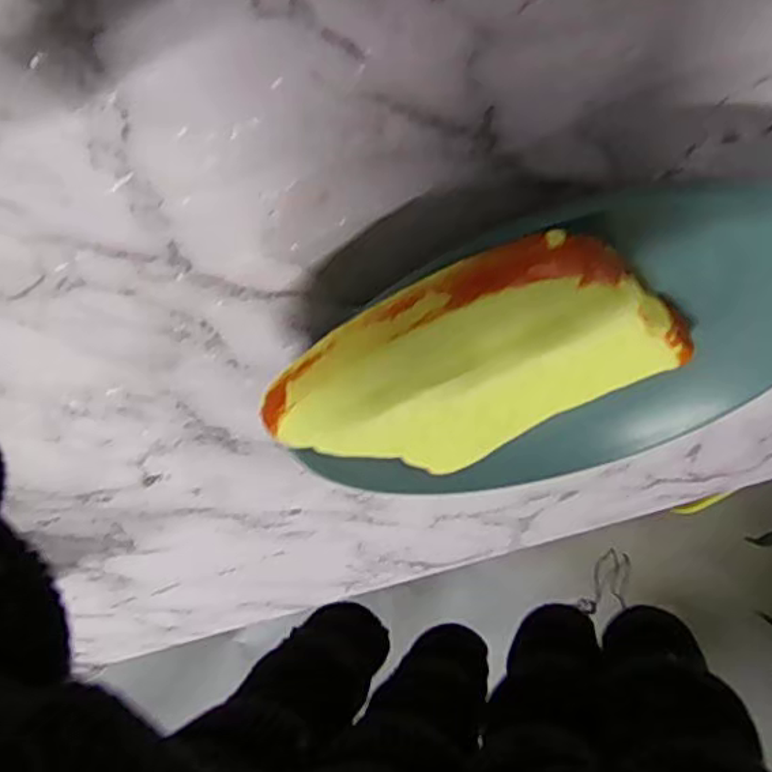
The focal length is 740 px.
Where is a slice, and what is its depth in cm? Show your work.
Pixel: (530, 330)
Edge pixels: (287, 446), (639, 281)
Apparent size = √((639 - 287)² + (446 - 281)²) = 389 px
Real size ≈ 10.4 cm
Depth = focal length × real size / apparent size = 740 × 10.4 / 389 = 19.8 cm
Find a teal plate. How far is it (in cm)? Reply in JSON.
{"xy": [754, 251], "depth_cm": 19.7}
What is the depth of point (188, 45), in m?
0.13
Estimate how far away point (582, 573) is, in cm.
76.7
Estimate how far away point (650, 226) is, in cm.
17.8
